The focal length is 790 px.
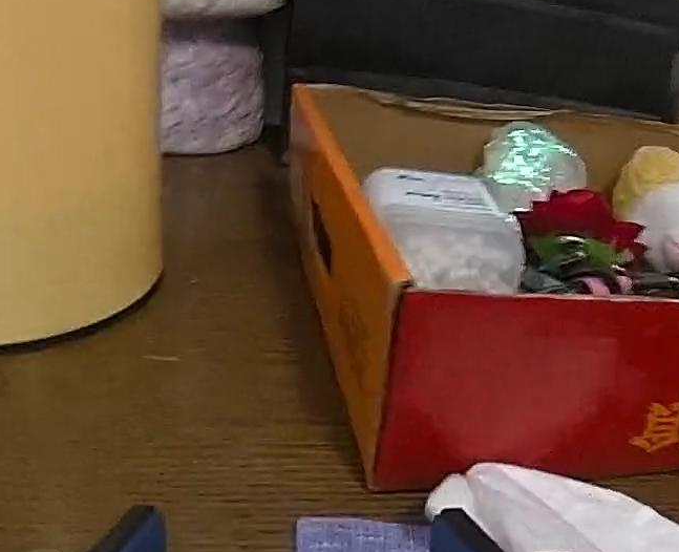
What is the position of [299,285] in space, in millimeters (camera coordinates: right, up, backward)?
(-17, -4, -343)

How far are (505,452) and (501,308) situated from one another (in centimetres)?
5.2

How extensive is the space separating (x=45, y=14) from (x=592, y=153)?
308mm

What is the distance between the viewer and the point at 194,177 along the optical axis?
455 millimetres

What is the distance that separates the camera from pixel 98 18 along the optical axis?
0.828 feet

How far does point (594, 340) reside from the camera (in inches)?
8.35

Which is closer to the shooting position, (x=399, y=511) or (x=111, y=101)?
(x=399, y=511)

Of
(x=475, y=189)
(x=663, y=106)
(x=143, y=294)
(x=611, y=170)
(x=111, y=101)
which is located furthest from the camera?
(x=663, y=106)

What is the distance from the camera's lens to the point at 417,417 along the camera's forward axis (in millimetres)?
216

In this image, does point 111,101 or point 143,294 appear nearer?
point 111,101

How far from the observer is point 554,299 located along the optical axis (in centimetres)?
20.3

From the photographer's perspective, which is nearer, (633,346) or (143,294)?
(633,346)

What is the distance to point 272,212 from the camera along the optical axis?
41.6 centimetres

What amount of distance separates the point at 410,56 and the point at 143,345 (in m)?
0.272

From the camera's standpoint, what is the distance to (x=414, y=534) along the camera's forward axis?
207 mm

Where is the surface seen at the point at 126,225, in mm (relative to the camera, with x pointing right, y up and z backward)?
(-83, 20, -297)

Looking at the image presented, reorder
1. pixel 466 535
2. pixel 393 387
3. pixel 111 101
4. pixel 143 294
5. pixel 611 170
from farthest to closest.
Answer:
pixel 611 170 > pixel 143 294 > pixel 111 101 > pixel 393 387 > pixel 466 535

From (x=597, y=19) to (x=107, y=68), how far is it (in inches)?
12.79

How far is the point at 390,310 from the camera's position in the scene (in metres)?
0.203

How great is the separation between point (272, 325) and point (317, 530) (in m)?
0.118

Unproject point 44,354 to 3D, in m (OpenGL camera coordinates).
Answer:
(-0.110, -0.028, -0.277)

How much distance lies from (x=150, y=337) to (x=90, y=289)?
3.0 centimetres

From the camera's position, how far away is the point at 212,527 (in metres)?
0.209
